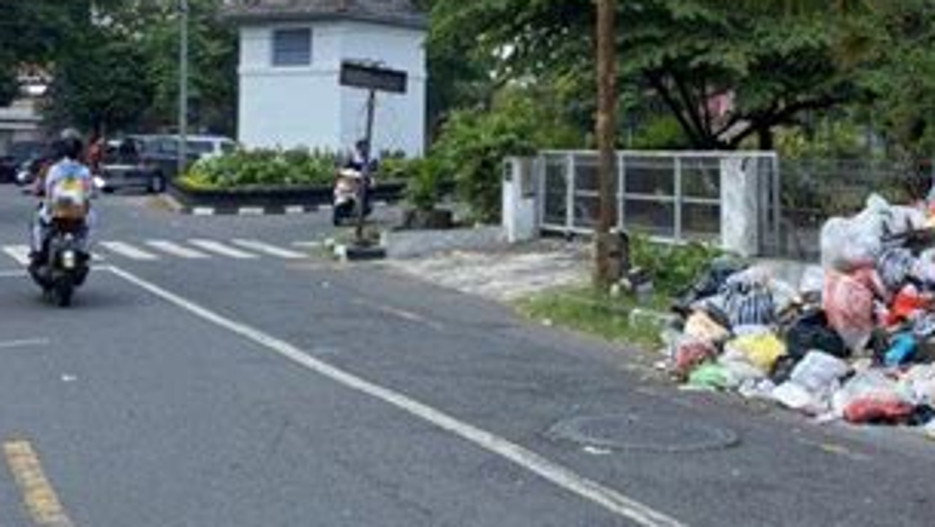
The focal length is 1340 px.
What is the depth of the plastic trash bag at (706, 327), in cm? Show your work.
Endpoints: (685, 319), (728, 336)
Physical size ≈ 37.5 cm
Size in the image = sqrt((728 - 685)^2 + (336 - 319)^2) = 46 px
Depth = focal length * physical size / size in the image = 1340 * 37.5 / 46 = 1092.4 cm
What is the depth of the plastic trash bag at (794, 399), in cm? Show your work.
Endpoints: (773, 386), (825, 410)
Physical size ≈ 38.5 cm
Size in the image = sqrt((825 - 773)^2 + (410 - 386)^2) = 57 px
Depth = focal length * physical size / size in the image = 1340 * 38.5 / 57 = 905.1 cm
